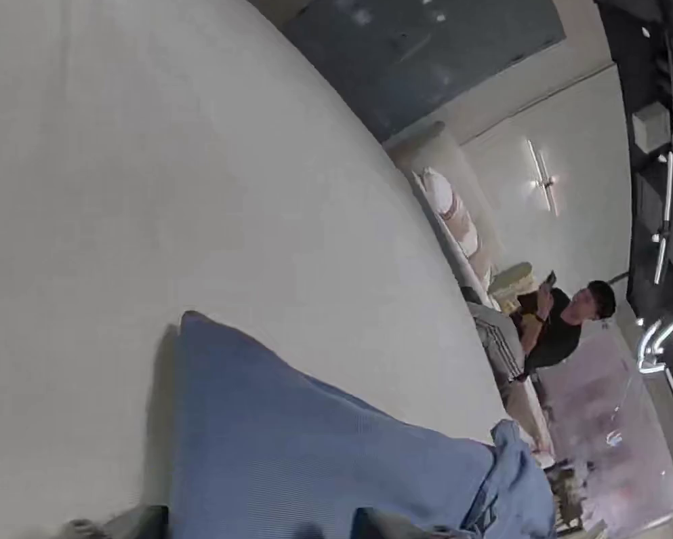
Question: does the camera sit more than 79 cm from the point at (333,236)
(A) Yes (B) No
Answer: B

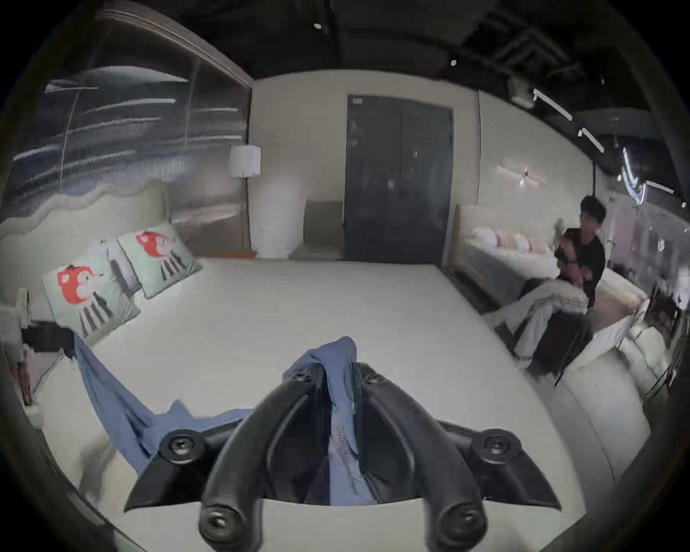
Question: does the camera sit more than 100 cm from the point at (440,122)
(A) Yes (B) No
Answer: A

